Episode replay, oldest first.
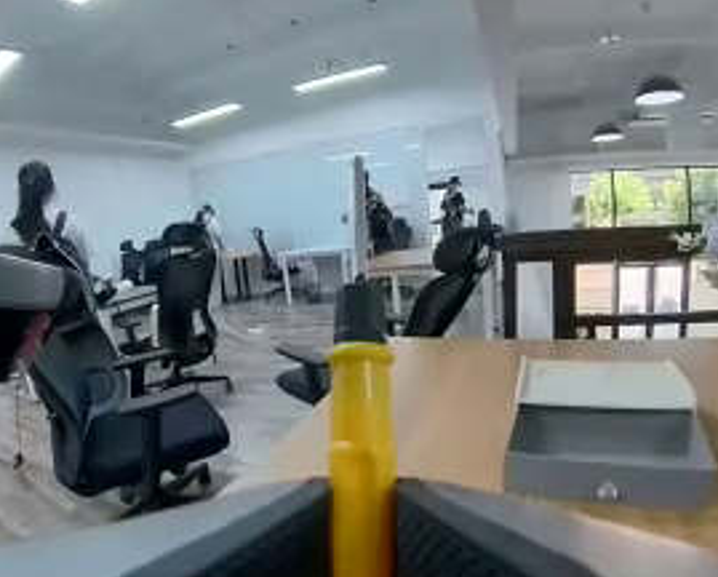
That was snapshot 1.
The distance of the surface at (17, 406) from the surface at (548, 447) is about 3.60 m.
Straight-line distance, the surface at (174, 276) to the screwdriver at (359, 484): 2.40 m.
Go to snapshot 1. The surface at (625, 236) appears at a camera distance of 0.91 m.
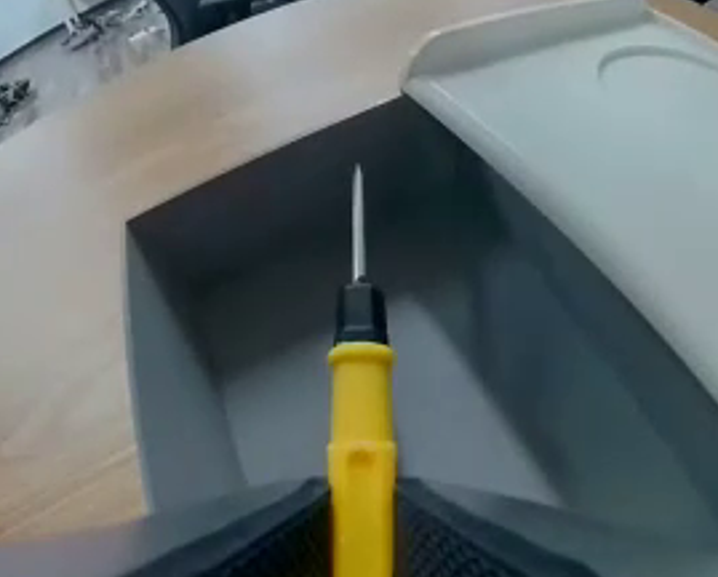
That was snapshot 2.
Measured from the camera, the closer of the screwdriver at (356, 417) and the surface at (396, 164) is the screwdriver at (356, 417).
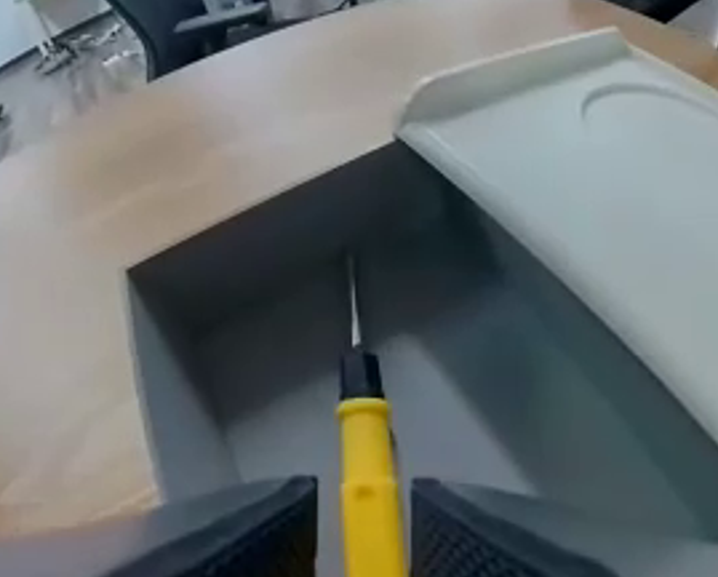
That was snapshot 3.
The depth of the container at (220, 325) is 0.18 m.
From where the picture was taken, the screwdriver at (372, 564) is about 0.10 m away.
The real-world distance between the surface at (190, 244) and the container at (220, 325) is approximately 0.05 m.
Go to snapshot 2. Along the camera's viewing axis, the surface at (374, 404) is 0.11 m out.
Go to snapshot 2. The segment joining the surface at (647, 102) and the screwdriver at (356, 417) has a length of 0.15 m.
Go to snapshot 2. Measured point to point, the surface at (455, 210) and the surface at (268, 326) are 0.10 m apart.
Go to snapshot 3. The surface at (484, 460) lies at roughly 0.14 m from the camera.
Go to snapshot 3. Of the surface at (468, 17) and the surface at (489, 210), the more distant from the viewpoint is the surface at (468, 17).
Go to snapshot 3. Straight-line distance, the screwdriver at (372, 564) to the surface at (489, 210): 0.11 m.
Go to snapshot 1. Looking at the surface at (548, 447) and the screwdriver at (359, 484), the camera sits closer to the screwdriver at (359, 484).
